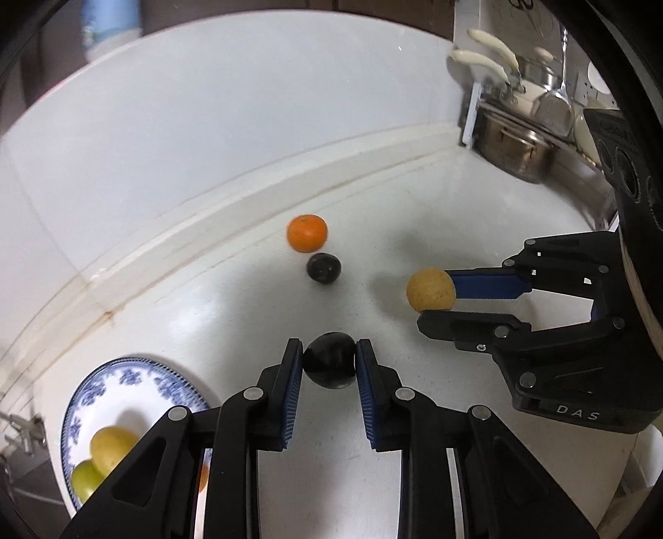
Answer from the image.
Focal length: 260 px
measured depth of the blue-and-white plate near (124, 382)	0.161 meters.
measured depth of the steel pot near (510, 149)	0.369 meters.
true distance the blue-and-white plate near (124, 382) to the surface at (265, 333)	0.146 meters.
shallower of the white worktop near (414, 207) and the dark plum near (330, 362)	The dark plum.
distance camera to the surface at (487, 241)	0.274 meters.
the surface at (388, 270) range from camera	0.247 meters.
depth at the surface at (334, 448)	0.148 meters.
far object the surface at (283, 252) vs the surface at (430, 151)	The surface at (430, 151).
